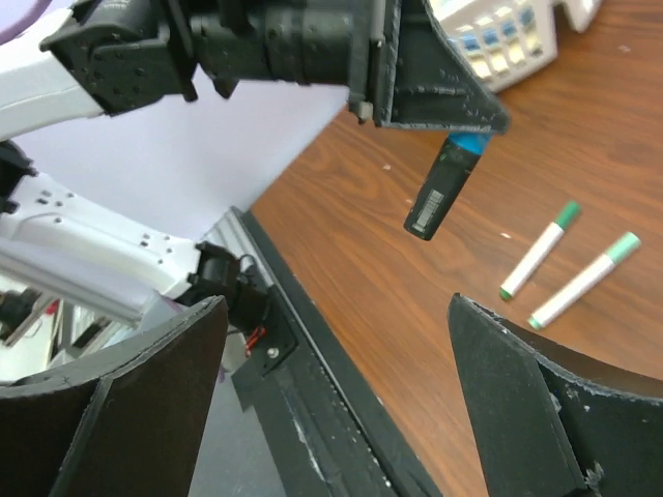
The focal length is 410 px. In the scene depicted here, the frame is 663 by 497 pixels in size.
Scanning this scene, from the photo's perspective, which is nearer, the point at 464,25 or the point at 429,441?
the point at 429,441

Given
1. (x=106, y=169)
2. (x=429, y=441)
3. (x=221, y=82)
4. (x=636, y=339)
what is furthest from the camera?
(x=106, y=169)

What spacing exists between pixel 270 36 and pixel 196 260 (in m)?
0.324

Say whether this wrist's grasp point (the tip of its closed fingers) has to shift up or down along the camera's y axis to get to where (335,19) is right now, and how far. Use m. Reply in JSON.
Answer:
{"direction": "up", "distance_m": 0.159}

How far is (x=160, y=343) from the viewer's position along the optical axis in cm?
9.7

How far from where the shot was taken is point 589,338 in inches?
14.00

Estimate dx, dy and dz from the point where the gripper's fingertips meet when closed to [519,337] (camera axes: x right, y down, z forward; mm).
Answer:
(46, 2, -49)

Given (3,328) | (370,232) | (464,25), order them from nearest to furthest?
(464,25), (370,232), (3,328)

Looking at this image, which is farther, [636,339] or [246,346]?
[246,346]

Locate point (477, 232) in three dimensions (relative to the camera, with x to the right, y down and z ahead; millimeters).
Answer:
(160, -26, 475)

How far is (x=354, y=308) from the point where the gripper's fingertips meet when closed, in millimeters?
380

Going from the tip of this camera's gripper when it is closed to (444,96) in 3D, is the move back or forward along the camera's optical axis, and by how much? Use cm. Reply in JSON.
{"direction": "forward", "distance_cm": 10.9}

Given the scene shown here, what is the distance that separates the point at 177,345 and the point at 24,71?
0.896 feet

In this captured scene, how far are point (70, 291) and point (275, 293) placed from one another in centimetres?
39.3

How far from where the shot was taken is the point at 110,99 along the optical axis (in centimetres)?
27.6

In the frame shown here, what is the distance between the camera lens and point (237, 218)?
2.623 ft

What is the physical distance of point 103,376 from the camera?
0.075 m

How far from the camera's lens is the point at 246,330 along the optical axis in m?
0.593

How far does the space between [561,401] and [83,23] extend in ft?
1.023

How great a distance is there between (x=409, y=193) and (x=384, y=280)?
0.134 metres

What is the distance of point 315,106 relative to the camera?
794 millimetres

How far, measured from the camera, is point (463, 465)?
0.365 m

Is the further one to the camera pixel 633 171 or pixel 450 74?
pixel 633 171

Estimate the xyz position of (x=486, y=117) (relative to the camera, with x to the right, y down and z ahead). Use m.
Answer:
(0.095, -0.089, 0.261)

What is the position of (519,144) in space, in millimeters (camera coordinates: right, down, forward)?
(222, -136, 499)

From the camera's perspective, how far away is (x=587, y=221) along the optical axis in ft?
1.328

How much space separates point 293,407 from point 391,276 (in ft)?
0.661
